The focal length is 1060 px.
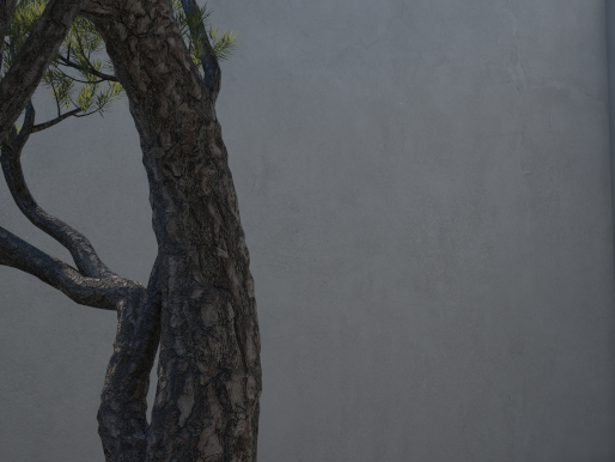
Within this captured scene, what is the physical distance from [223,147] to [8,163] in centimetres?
59

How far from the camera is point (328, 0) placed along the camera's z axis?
482 centimetres

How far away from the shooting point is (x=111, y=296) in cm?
162

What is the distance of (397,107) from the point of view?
4.93 metres

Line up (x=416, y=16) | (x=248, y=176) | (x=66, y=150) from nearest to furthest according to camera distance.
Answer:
(x=66, y=150) < (x=248, y=176) < (x=416, y=16)

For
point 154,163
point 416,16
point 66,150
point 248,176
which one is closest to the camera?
point 154,163

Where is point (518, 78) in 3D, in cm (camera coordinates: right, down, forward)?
(105, -76, 521)

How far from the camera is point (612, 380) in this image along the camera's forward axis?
5319 mm

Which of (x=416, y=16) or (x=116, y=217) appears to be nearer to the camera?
(x=116, y=217)

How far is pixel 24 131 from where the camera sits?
193 cm

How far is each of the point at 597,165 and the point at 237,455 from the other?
4353mm

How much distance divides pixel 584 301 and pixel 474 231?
74 centimetres

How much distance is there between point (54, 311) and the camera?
4.26 metres

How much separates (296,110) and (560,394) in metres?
1.94

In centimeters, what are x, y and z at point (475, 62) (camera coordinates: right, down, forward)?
(82, -82, 511)

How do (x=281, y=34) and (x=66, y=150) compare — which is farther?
(x=281, y=34)

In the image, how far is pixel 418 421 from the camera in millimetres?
4859

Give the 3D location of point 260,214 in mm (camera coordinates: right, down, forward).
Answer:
(-201, -69, 4620)

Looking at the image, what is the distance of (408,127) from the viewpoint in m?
4.94

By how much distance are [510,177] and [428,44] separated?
0.76m

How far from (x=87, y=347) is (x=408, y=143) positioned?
5.64 ft

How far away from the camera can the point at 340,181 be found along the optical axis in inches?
188

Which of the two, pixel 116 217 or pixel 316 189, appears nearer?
pixel 116 217
